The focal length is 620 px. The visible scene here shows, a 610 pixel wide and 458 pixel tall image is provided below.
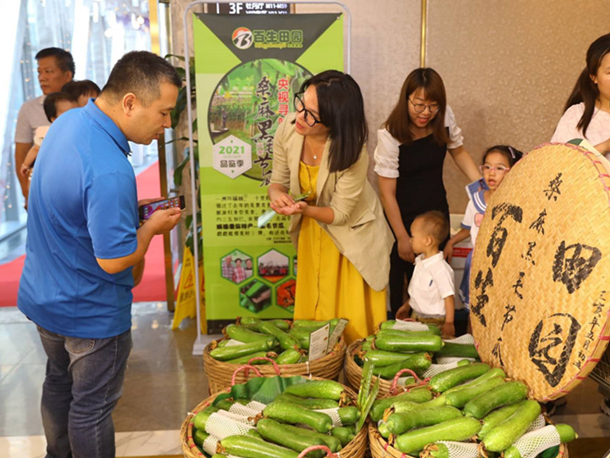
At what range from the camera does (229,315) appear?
3.92 m

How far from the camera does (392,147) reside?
3050 millimetres

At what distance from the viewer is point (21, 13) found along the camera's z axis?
539 centimetres

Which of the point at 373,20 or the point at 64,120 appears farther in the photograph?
the point at 373,20

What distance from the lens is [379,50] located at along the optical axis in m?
4.16

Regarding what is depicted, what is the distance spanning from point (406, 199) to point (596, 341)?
1774 mm

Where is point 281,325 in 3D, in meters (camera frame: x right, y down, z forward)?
(-0.10, 0.40, 2.57)

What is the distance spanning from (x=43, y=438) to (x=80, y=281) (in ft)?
4.27

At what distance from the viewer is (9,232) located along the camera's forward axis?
5940 mm

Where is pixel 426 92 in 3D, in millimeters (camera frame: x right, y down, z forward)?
(564, -634, 2872)

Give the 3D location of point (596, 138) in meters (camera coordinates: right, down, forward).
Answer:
(1.19, -0.37, 2.52)

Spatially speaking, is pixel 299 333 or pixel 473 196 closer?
pixel 299 333

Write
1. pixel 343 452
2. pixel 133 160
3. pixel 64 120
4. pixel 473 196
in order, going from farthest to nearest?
1. pixel 133 160
2. pixel 473 196
3. pixel 64 120
4. pixel 343 452

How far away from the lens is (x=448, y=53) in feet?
13.6

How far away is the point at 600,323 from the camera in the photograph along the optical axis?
4.93 ft

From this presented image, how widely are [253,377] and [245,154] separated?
179 centimetres

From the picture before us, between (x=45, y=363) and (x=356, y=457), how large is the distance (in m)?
2.66

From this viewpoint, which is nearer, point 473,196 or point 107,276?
point 107,276

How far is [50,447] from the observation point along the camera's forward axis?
244cm

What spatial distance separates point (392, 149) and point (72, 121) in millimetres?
1599

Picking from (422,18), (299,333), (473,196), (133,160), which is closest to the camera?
(299,333)

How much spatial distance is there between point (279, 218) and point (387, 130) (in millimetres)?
1011

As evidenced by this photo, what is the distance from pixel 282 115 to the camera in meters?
3.65
